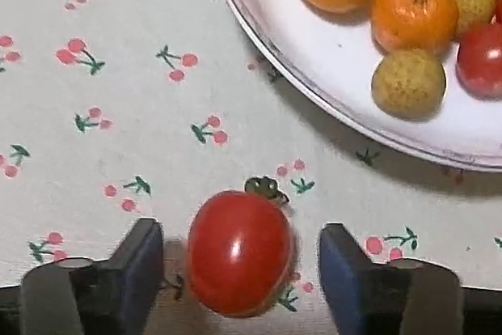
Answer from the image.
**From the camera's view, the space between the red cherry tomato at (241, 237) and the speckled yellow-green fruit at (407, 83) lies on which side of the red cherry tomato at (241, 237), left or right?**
right

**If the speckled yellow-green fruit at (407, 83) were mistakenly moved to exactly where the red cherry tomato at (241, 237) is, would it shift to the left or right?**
left

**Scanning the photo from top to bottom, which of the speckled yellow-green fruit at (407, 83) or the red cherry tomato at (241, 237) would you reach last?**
the red cherry tomato

